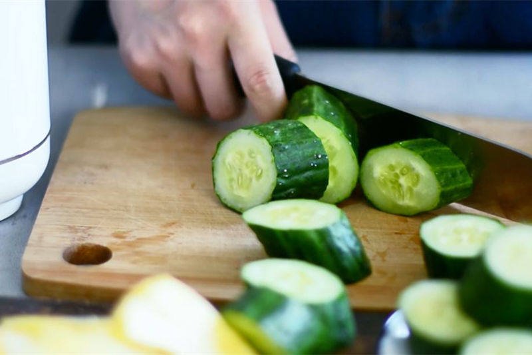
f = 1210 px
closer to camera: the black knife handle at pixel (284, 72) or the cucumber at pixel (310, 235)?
The cucumber sits closer.
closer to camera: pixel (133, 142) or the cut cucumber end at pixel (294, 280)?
The cut cucumber end at pixel (294, 280) sits closer.
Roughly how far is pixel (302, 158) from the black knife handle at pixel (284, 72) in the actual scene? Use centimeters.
Around 10.0 cm.
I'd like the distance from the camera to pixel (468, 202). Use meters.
The depth is 0.692 m.
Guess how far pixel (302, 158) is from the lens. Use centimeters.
About 66.4 cm.
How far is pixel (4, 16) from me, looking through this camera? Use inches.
Around 22.8 in.
